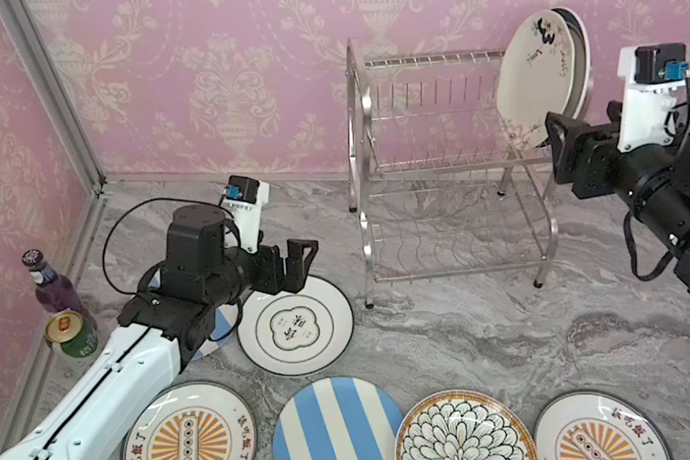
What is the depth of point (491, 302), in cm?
104.0
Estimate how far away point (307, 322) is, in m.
1.012
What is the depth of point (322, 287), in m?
1.034
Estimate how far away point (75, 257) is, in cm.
116.4
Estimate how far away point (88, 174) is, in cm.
123.9
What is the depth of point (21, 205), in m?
1.017
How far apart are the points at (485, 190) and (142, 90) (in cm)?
71.0
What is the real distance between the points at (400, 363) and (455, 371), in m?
0.091
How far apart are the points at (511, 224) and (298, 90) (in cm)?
47.9
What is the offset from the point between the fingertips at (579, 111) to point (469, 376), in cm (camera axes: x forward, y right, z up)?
32.3, -4.9, -36.3
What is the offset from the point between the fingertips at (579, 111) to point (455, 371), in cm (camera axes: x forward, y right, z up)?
33.4, -6.9, -35.7
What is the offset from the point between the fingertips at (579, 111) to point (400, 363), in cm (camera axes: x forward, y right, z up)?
33.8, -15.9, -34.5
